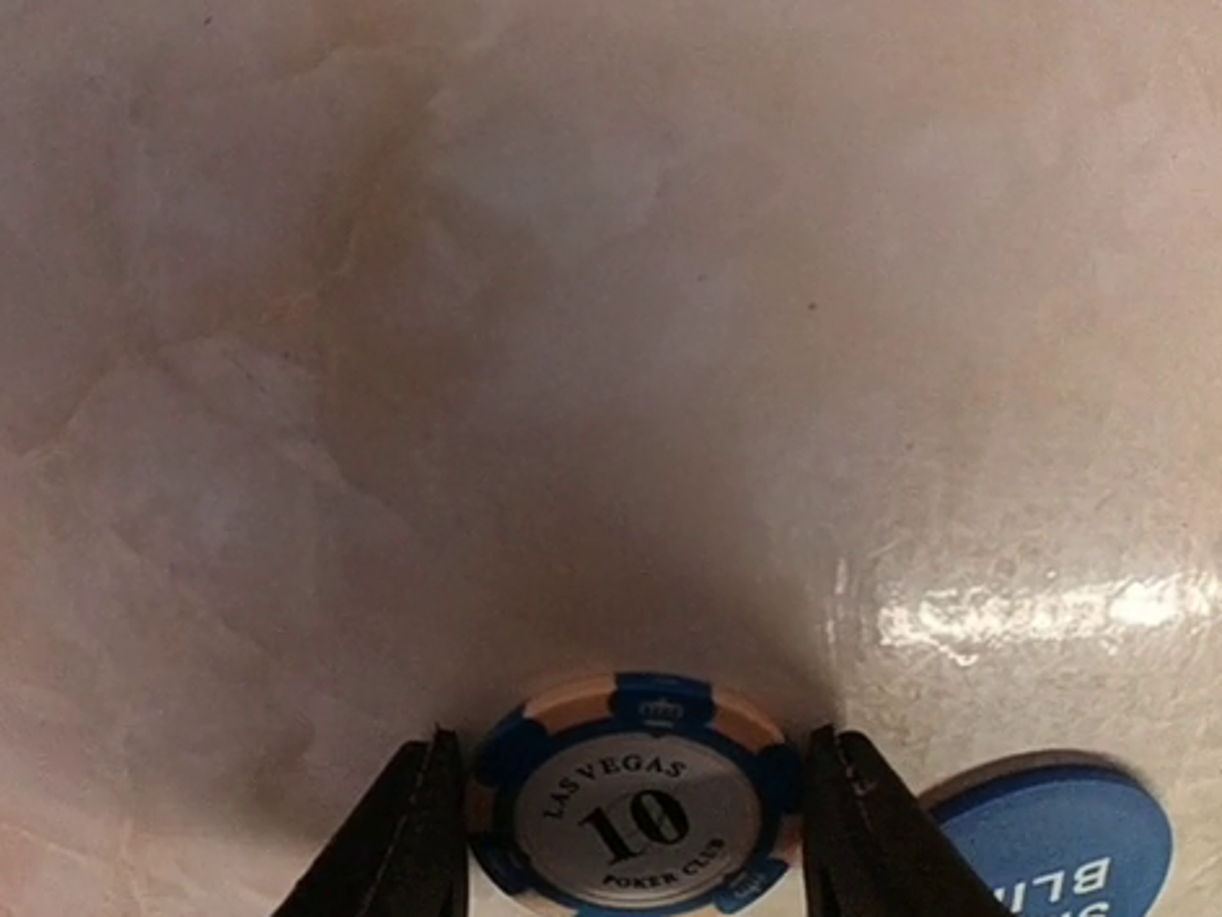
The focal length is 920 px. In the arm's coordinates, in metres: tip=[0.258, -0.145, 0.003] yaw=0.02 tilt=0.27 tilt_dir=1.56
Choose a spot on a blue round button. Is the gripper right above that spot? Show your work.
Blue round button: at (1070, 840)
Spot straight below the gripper: (632, 778)
Offset right in the picture: about 0.056 m
Offset up in the picture: about -0.016 m
Picture right, in the arm's axes = (cos(yaw), sin(yaw)) = (cos(0.02), sin(0.02)) = (1.000, 0.020)
Picture up, in the arm's axes = (-sin(yaw), cos(yaw)) = (-0.020, 1.000)
Move = offset right * picture right + offset up * picture up = 0.056 * (1.000, 0.020) + (-0.016) * (-0.020, 1.000) = (0.056, -0.015) m
Target = tip + move = (0.258, -0.145) + (0.056, -0.015) = (0.314, -0.160) m
Length of the move = sqrt(0.056^2 + (-0.015)^2) = 0.058 m
Lined up (within 0.02 m)? 0.058 >= 0.02, so no
